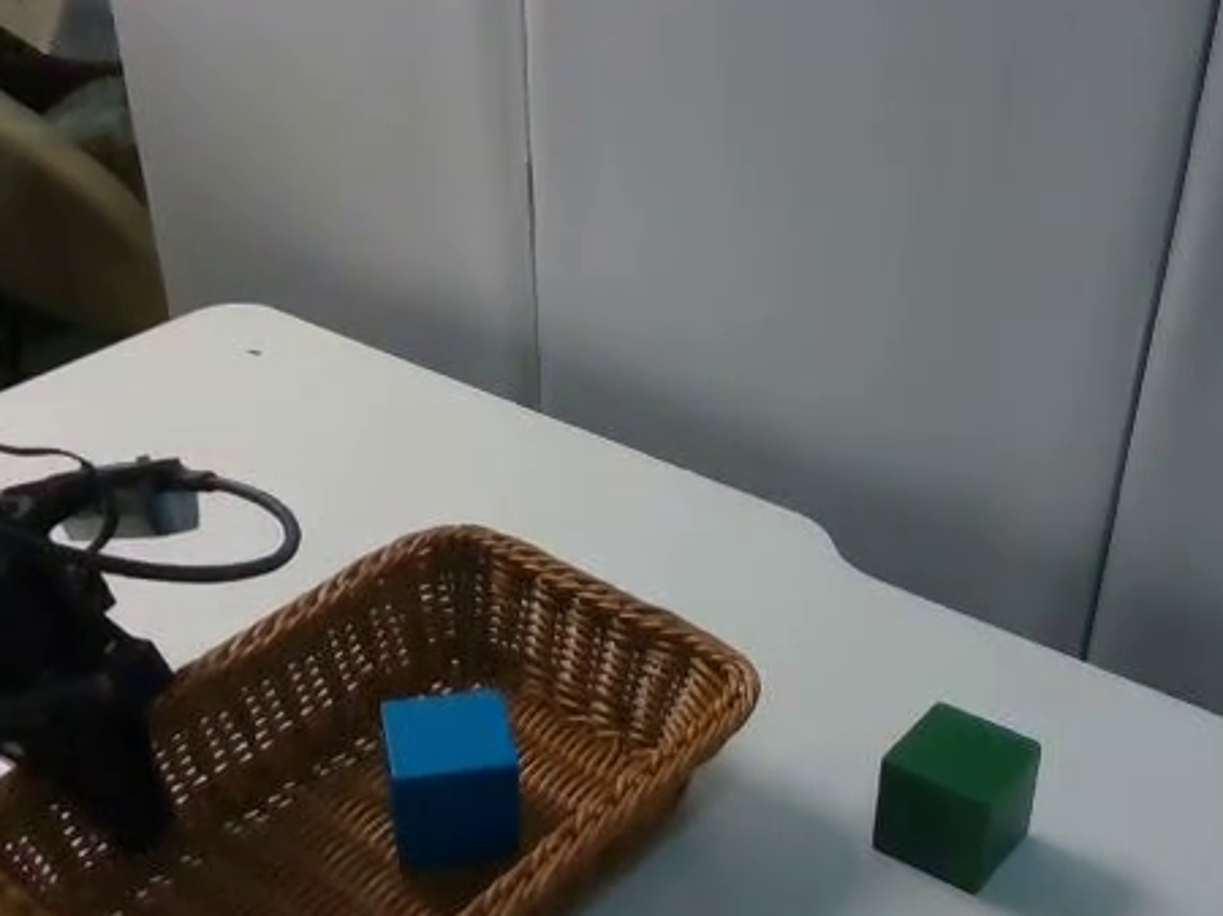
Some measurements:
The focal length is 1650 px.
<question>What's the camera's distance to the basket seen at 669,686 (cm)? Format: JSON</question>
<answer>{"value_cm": 73.3}</answer>
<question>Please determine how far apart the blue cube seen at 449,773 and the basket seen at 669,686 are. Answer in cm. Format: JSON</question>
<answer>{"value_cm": 12.5}</answer>
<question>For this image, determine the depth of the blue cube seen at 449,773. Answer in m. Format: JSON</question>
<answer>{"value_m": 0.654}</answer>
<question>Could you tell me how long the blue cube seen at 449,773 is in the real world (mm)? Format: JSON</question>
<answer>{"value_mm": 71}</answer>
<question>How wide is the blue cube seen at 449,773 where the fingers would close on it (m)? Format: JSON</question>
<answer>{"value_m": 0.051}</answer>
